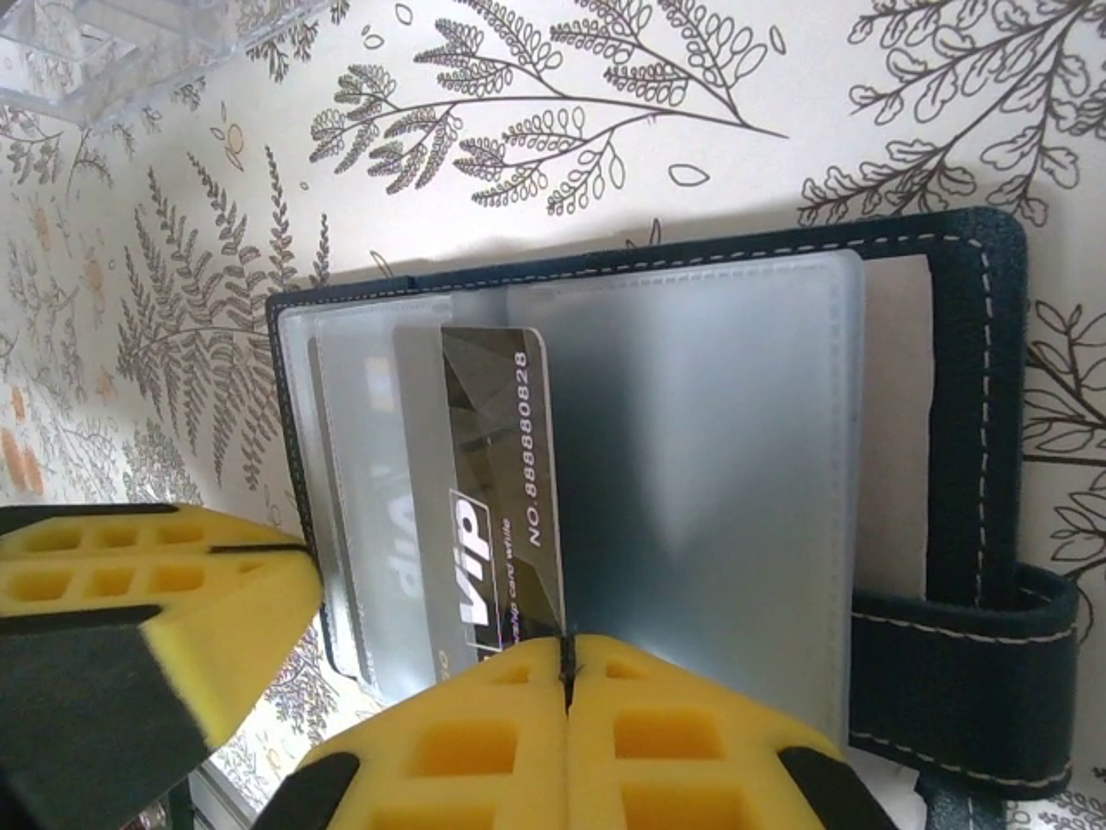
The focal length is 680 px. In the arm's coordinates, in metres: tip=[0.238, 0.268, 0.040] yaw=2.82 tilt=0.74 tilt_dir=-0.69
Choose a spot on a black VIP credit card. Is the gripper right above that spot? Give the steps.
Black VIP credit card: at (493, 502)
Going straight down, the gripper lands at: (636, 623)
Gap right in the image ≈ -0.021 m
Gap up in the image ≈ 0.018 m
Image right, in the arm's axes = (cos(yaw), sin(yaw)) = (cos(2.82), sin(2.82)) = (-0.949, 0.316)
Image up, in the arm's axes = (-sin(yaw), cos(yaw)) = (-0.316, -0.949)
Move = gap right * image right + gap up * image up = -0.021 * (-0.949, 0.316) + 0.018 * (-0.316, -0.949) = (0.014, -0.024) m
New position = tip + move = (0.238, 0.268) + (0.014, -0.024) = (0.252, 0.244) m
Length of the move = sqrt(0.014^2 + (-0.024)^2) = 0.028 m
Lined up (within 0.02 m)? 0.028 >= 0.02, so no
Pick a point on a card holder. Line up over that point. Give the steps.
Card holder: at (977, 417)
Going straight down, the gripper lands at: (636, 623)
Gap right in the image ≈ 0.042 m
Gap up in the image ≈ 0.036 m
Image right, in the arm's axes = (cos(yaw), sin(yaw)) = (cos(2.82), sin(2.82)) = (-0.949, 0.316)
Image up, in the arm's axes = (-sin(yaw), cos(yaw)) = (-0.316, -0.949)
Move = gap right * image right + gap up * image up = 0.042 * (-0.949, 0.316) + 0.036 * (-0.316, -0.949) = (-0.051, -0.021) m
New position = tip + move = (0.238, 0.268) + (-0.051, -0.021) = (0.187, 0.247) m
Length of the move = sqrt((-0.051)^2 + (-0.021)^2) = 0.055 m
Lined up before moving (within 0.02 m)? 0.055 >= 0.02, so no
